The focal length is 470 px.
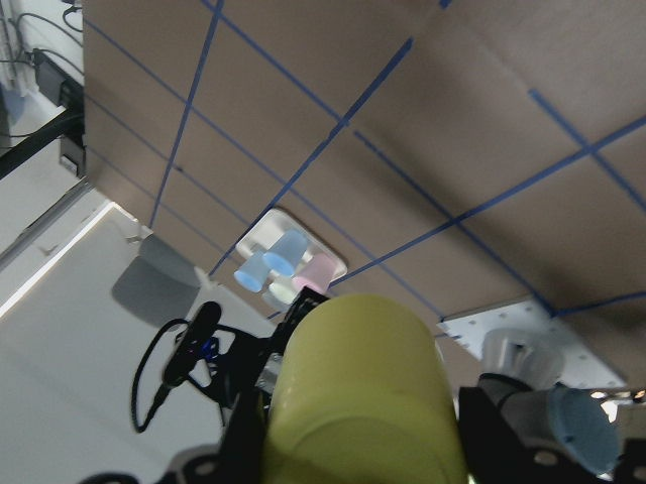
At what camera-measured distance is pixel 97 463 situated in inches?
87.24

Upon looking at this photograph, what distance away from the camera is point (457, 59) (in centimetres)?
54.9

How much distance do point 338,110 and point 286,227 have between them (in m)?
0.379

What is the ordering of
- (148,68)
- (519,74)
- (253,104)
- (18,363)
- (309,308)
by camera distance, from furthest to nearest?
1. (18,363)
2. (148,68)
3. (253,104)
4. (519,74)
5. (309,308)

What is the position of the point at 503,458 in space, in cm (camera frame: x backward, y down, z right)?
(-11.3, 5.2, 4.3)

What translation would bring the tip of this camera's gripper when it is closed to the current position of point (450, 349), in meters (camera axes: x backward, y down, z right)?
(-0.931, 0.188, 0.282)

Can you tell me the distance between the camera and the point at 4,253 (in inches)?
49.71

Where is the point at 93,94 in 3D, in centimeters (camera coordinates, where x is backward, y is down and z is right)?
(-99.8, -31.9, -49.3)

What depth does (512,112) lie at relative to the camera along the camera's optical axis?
565 mm

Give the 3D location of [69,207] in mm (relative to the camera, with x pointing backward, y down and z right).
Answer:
(-1388, -109, -757)

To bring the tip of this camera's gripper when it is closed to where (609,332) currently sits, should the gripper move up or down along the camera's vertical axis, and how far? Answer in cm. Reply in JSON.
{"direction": "down", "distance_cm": 8.9}

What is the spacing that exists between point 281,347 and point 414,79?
1.266ft

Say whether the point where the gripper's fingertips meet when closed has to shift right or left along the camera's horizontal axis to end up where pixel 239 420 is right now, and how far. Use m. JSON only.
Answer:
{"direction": "left", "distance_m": 0.036}

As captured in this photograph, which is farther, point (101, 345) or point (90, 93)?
point (101, 345)

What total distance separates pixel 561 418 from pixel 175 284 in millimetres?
2121

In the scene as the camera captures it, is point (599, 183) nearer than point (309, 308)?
No

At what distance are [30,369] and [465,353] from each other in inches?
82.21

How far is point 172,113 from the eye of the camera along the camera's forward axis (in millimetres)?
914

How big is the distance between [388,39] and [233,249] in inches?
31.70

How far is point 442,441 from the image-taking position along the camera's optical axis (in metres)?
0.128

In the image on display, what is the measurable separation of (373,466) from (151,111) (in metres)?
0.948

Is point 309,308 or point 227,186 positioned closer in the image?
point 309,308

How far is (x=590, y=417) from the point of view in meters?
0.613

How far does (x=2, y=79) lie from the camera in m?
1.305

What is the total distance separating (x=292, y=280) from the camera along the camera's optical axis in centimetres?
110.3

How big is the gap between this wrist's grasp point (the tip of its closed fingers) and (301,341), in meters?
0.033

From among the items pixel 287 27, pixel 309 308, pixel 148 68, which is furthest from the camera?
pixel 148 68
